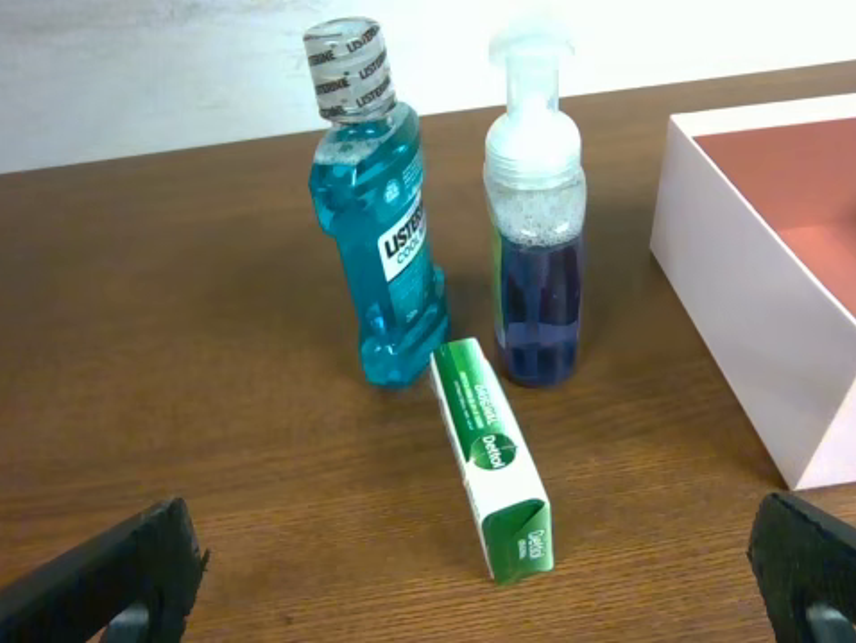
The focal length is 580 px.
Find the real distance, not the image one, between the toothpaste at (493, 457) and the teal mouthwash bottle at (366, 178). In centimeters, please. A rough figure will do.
around 12 cm
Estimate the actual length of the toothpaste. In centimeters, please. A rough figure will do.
around 10 cm
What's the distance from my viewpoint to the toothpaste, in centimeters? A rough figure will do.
around 21 cm
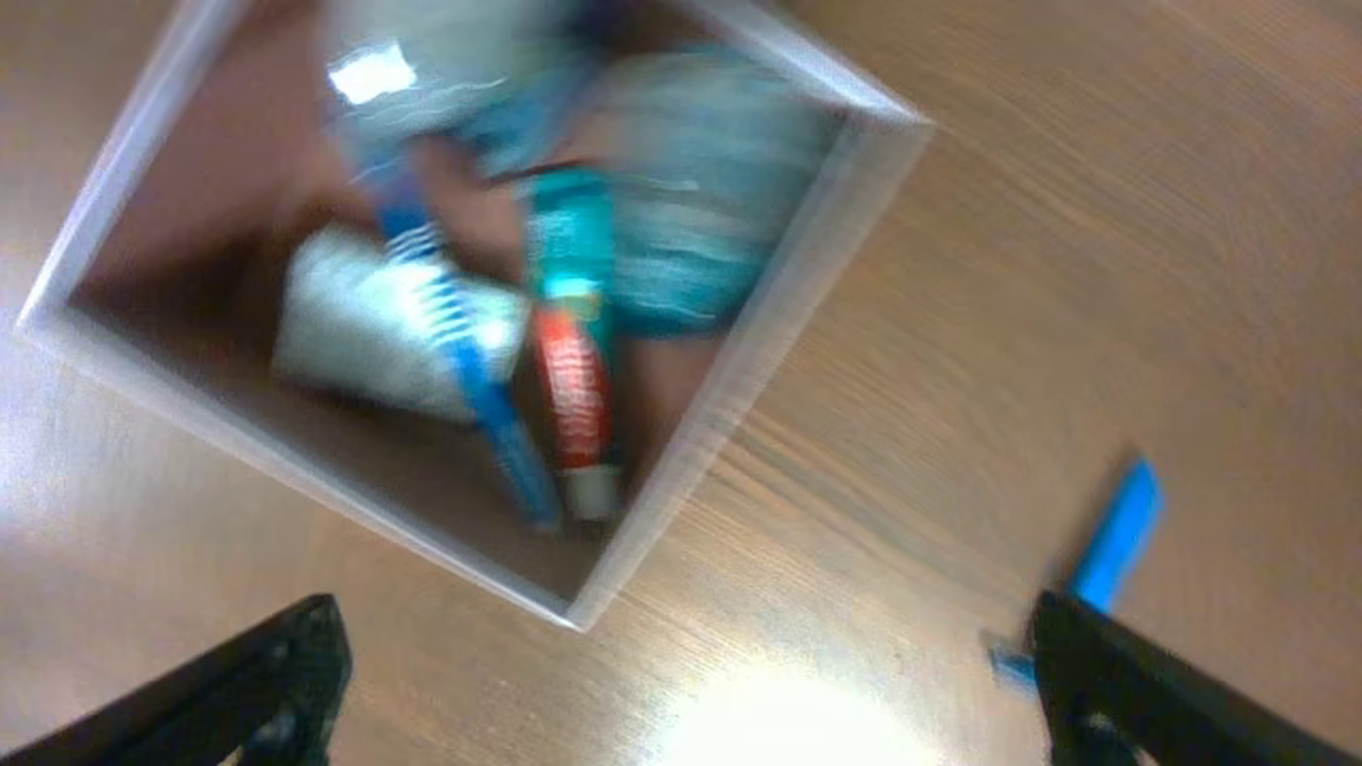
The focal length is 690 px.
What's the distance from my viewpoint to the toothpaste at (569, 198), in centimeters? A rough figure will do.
around 29 cm
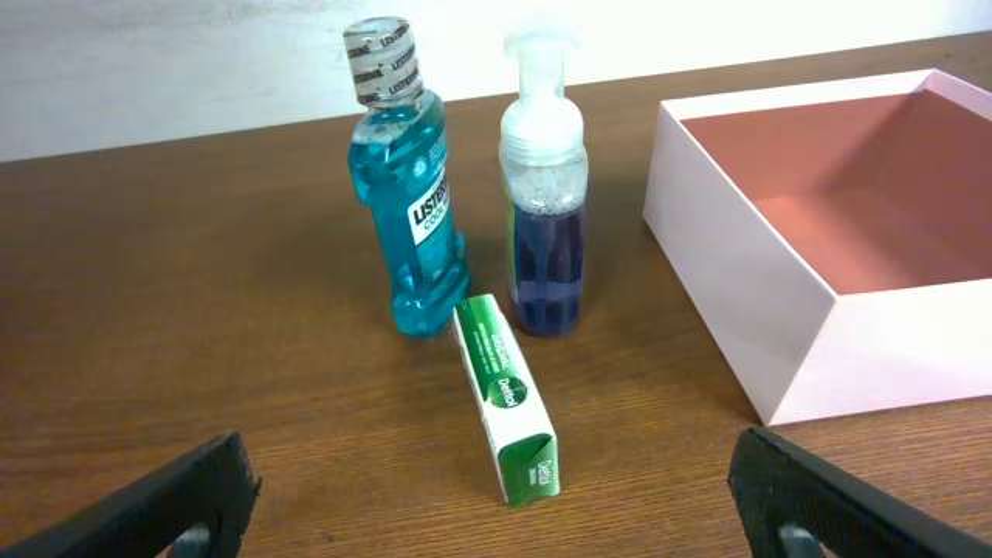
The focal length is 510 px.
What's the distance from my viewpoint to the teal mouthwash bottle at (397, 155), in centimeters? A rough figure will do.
around 24 cm
